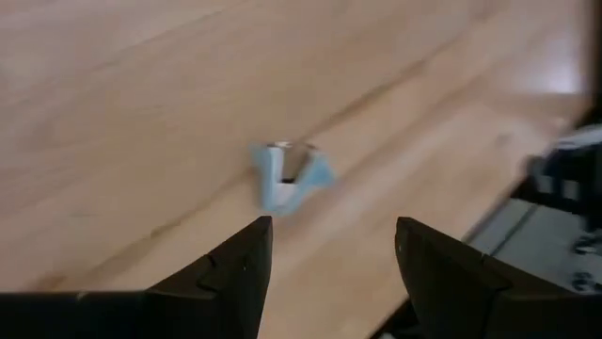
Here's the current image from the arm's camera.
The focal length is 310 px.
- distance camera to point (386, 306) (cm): 33.6
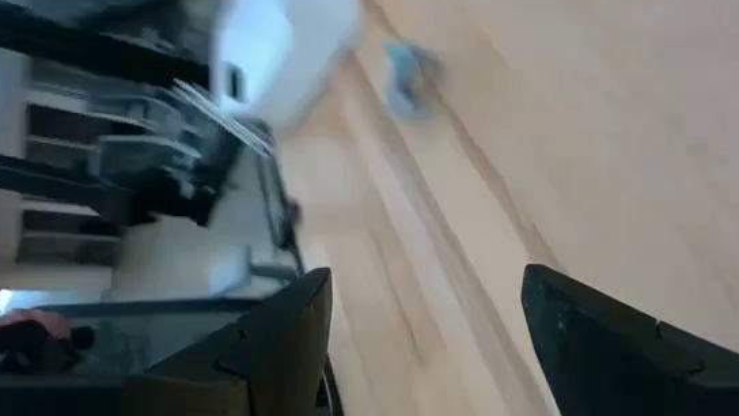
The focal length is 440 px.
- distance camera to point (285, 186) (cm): 52.1
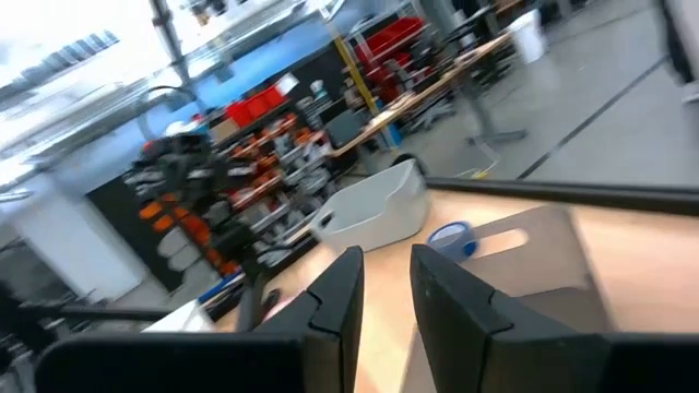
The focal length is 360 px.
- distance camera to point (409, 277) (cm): 46.7
